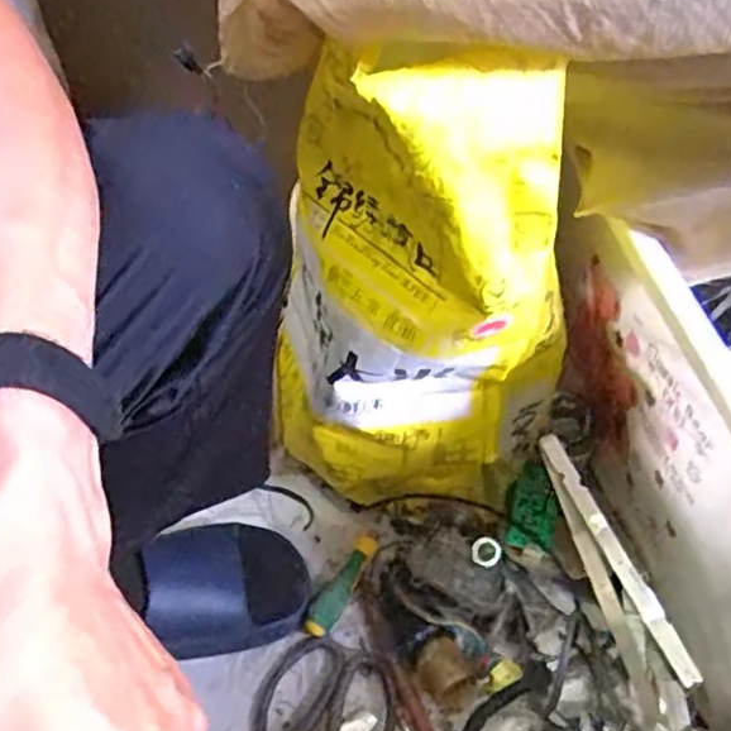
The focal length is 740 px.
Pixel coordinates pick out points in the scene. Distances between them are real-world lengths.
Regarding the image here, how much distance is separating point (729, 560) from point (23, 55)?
52.2 centimetres

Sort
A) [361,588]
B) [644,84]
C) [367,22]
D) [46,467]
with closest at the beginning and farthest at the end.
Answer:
[46,467] < [367,22] < [644,84] < [361,588]

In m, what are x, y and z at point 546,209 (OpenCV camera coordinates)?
(0.094, -0.081, 0.385)

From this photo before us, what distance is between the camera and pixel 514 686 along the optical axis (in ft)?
2.01

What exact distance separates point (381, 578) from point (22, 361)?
0.49 m

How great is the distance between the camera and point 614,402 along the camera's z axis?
0.63 meters

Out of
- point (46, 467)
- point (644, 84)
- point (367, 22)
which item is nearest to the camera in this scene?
point (46, 467)

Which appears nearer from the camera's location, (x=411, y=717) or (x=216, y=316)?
(x=216, y=316)

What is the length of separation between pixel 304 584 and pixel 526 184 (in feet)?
1.47

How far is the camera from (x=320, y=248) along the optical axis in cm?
50.5

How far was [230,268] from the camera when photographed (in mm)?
366

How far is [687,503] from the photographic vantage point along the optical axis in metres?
0.53

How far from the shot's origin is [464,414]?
0.59m

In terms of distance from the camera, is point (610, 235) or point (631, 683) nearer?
point (610, 235)

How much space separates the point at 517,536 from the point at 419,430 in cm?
14.2

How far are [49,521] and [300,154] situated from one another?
0.33m

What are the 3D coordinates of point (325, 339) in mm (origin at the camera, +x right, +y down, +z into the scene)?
(-30, -19, 554)

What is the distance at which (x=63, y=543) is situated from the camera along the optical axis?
0.24 m

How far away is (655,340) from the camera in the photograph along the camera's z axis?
523 mm

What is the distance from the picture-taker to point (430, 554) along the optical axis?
26.48 inches

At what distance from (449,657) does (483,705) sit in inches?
1.81

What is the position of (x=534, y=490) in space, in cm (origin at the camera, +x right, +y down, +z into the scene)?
(16.1, 11.9, 70.7)

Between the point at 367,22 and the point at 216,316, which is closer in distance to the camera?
the point at 367,22
